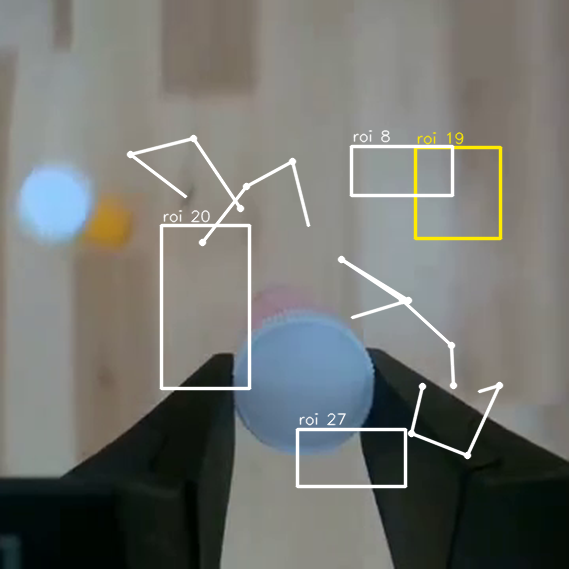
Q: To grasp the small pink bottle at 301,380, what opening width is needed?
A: 1.0 in.
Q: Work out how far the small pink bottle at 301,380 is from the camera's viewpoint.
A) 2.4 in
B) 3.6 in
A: B) 3.6 in
